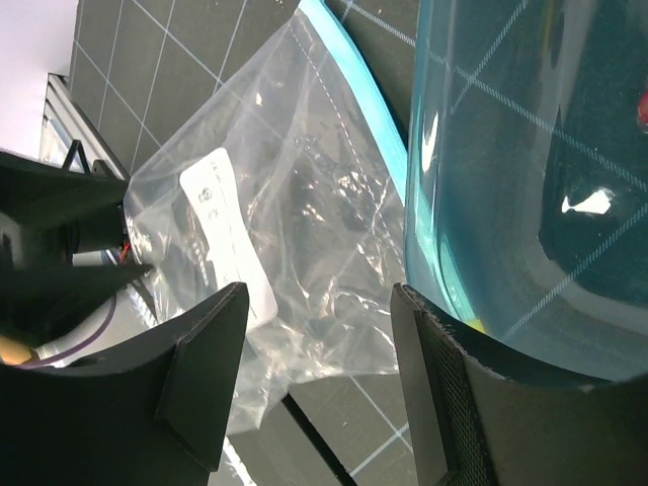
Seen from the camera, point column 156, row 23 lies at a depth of 415mm.
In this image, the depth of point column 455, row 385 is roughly 78mm.
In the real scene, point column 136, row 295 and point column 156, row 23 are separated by 326mm, point to point.
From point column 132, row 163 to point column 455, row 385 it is 505mm.
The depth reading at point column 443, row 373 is 86mm.
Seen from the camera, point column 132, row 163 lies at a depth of 489mm.
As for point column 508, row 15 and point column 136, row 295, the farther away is point column 136, row 295.
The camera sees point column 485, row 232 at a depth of 229mm.
